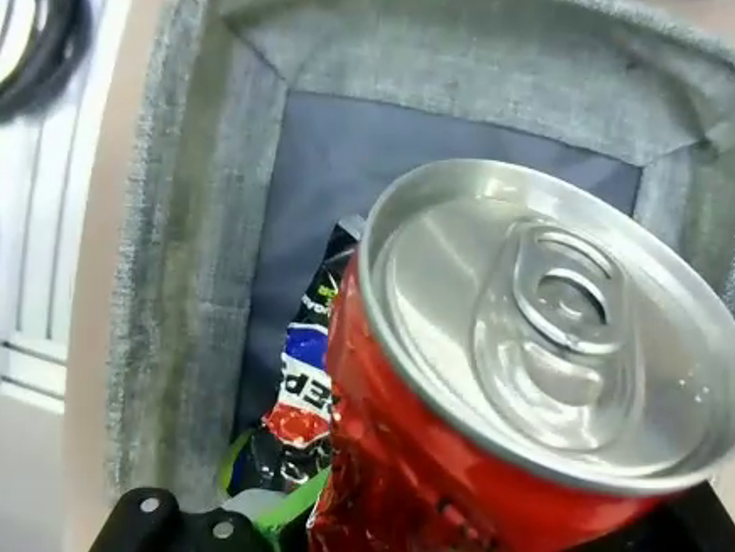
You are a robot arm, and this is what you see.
the surface at (166, 32) to the surface at (259, 292) straight line: 12.7 centimeters
the surface at (401, 257) camera depth: 10.5 centimeters
the surface at (259, 292) depth: 27.1 centimeters
